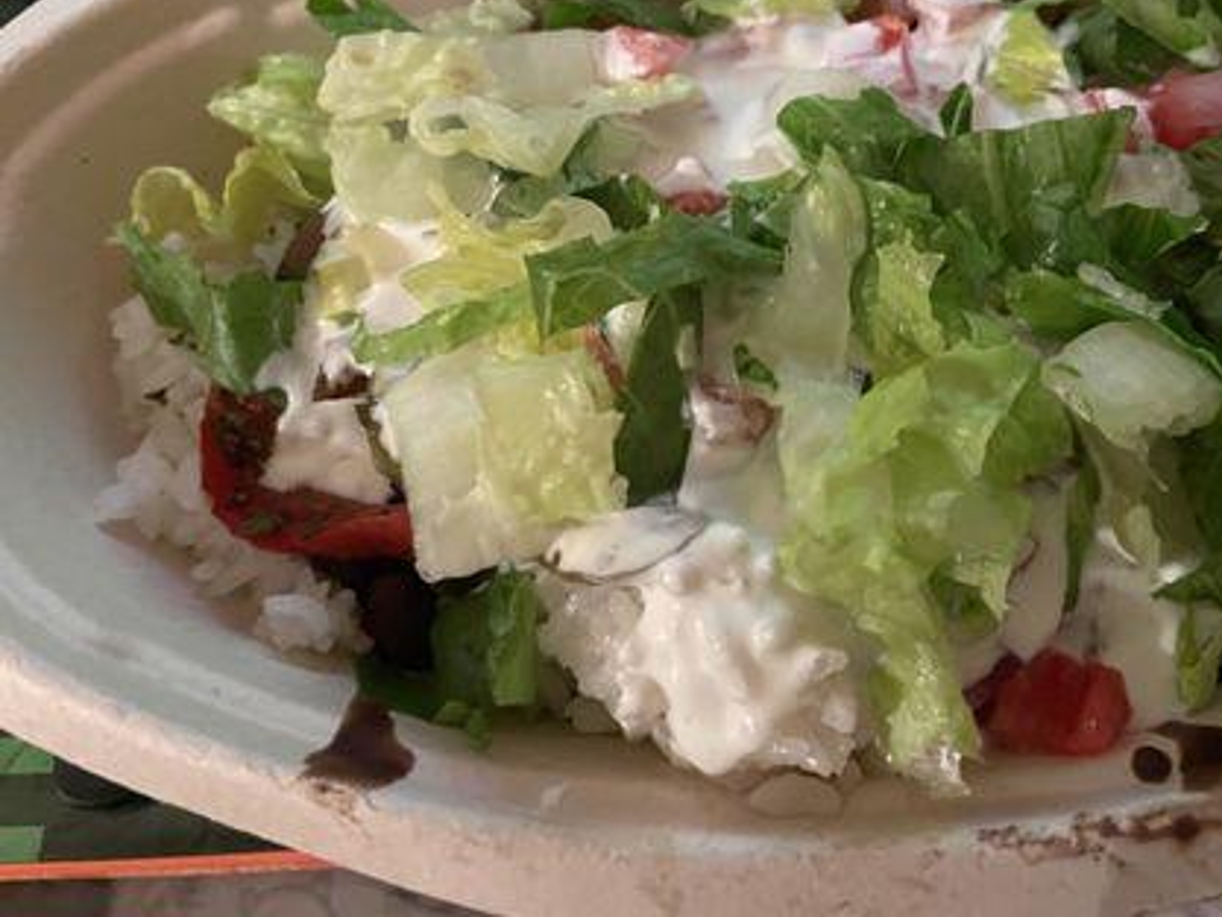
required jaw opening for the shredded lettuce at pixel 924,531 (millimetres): 31
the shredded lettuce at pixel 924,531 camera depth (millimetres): 338
